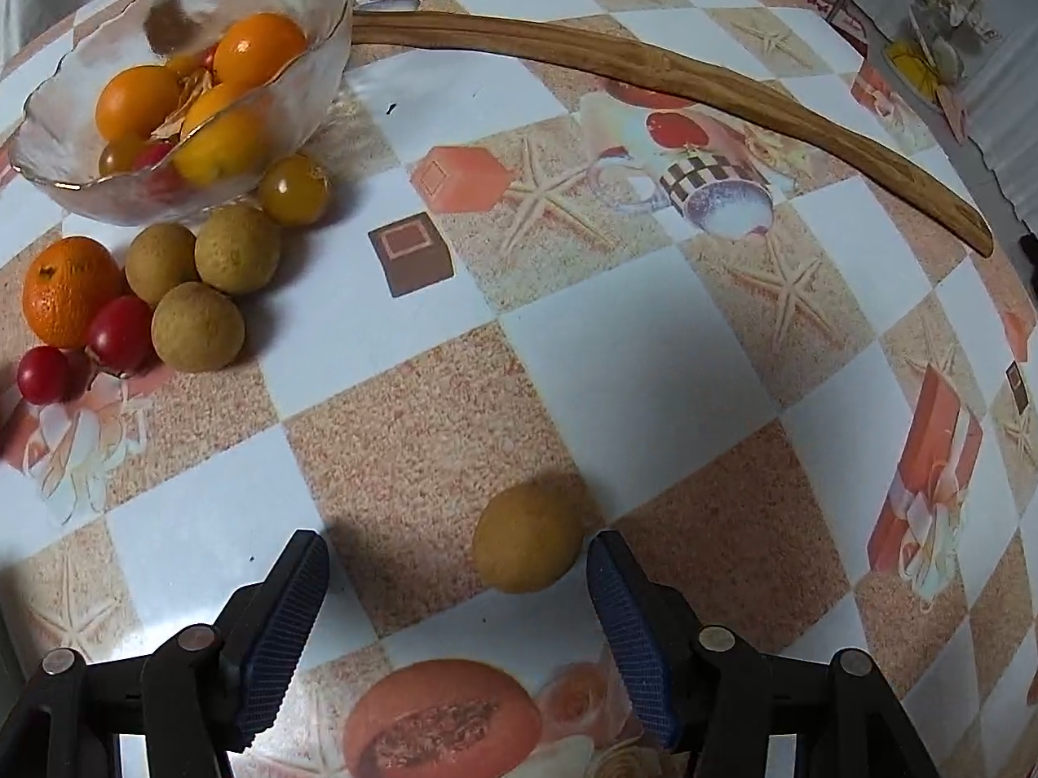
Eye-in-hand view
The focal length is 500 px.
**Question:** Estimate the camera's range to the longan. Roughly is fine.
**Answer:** Maybe 0.11 meters.

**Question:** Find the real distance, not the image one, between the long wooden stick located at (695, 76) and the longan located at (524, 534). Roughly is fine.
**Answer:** About 0.19 meters, straight-line.

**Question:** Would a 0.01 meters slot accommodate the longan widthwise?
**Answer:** No

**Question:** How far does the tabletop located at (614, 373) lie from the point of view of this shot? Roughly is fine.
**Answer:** Depth: 0.13 meters.

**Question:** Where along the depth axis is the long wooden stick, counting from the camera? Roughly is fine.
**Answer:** Maybe 0.16 meters.

